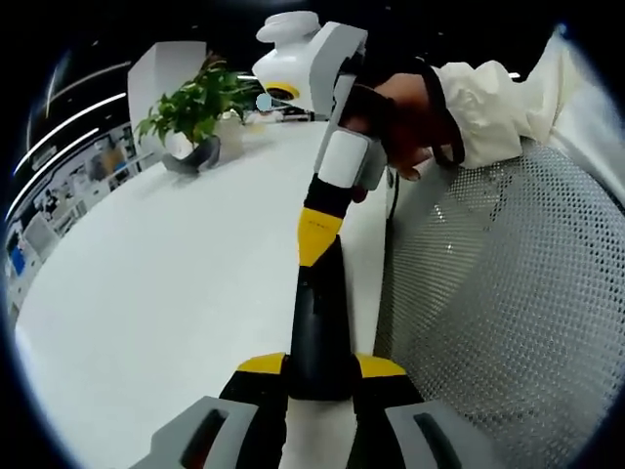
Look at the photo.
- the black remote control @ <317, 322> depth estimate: 0.12 m.
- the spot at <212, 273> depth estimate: 0.18 m.
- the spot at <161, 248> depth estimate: 0.21 m.
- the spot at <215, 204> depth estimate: 0.30 m.
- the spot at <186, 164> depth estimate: 0.38 m.
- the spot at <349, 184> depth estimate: 0.10 m.
